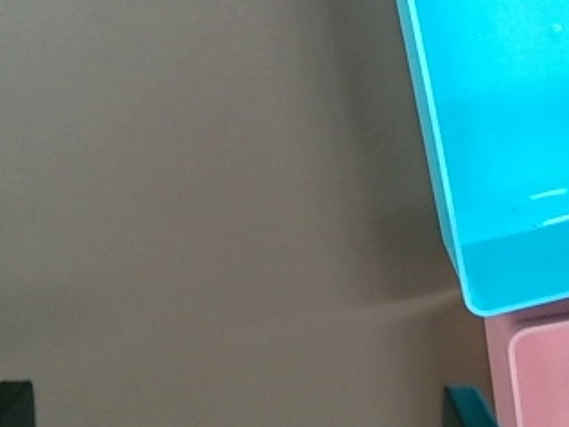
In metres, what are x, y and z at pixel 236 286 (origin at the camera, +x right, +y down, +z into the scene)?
(-0.038, 0.056, 0.555)

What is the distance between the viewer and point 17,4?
0.489 meters

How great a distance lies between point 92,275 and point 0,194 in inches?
3.66

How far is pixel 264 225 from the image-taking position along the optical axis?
0.541 metres

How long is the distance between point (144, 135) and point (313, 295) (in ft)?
0.595

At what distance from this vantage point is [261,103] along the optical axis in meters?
0.512

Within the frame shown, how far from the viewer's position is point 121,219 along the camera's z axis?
537 mm

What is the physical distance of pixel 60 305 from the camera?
0.558 m

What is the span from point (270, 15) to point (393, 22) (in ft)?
0.297

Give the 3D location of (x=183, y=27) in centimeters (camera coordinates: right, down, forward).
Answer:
(-7.3, -13.5, 49.5)

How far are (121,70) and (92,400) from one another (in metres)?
0.271

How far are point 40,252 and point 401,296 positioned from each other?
285mm

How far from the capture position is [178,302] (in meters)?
0.558

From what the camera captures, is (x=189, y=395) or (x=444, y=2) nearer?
(x=444, y=2)

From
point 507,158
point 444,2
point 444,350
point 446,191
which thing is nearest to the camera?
point 446,191

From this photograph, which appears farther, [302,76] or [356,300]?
[356,300]

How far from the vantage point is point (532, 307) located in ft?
1.598

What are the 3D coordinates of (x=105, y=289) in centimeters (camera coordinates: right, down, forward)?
(-14.1, 5.9, 55.4)

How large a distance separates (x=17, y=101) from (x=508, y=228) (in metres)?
0.389

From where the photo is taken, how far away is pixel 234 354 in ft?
1.878

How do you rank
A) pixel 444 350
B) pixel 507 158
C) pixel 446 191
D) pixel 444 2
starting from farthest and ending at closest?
1. pixel 444 350
2. pixel 507 158
3. pixel 444 2
4. pixel 446 191

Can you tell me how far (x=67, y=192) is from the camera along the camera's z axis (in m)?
0.531

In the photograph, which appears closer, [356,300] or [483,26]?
[483,26]
